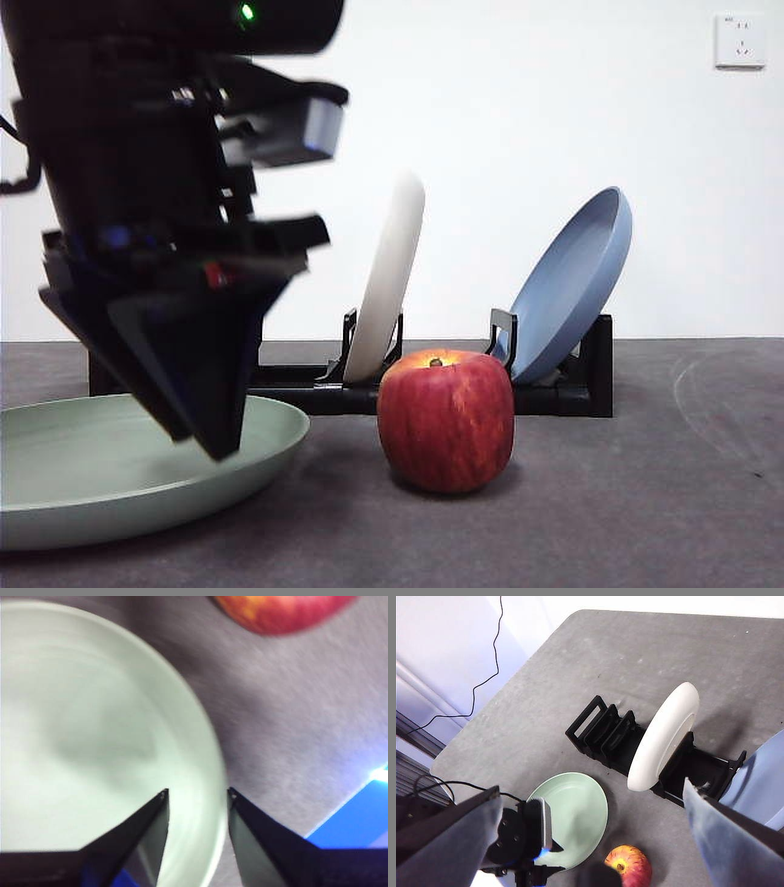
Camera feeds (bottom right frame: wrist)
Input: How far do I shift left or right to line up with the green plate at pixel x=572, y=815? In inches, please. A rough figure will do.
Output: Left by 2 in
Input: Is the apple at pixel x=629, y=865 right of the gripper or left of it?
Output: Right
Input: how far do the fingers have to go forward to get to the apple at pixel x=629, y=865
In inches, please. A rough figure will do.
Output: Approximately 8 in
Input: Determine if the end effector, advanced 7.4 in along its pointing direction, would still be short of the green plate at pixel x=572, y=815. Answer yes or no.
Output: Yes
